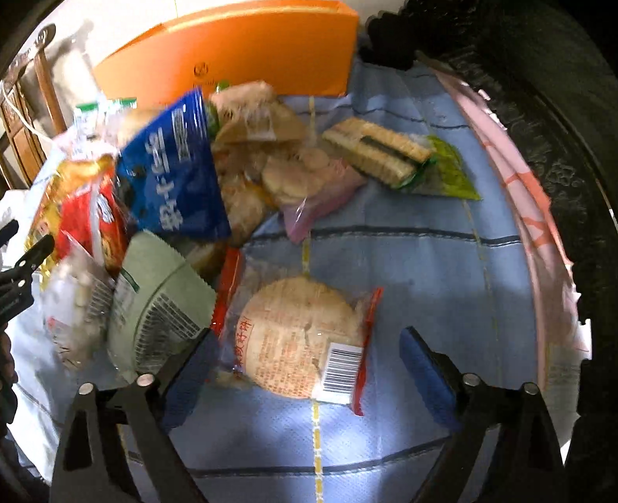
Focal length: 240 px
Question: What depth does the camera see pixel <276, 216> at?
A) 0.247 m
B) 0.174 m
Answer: B

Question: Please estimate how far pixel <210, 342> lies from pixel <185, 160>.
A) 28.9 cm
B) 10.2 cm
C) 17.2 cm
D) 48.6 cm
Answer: B

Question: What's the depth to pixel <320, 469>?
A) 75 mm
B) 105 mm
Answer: B

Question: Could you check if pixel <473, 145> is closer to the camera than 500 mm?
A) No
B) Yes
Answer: B

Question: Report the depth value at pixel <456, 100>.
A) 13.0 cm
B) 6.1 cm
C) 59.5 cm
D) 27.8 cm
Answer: D

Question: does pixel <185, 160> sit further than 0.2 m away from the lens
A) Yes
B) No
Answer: B

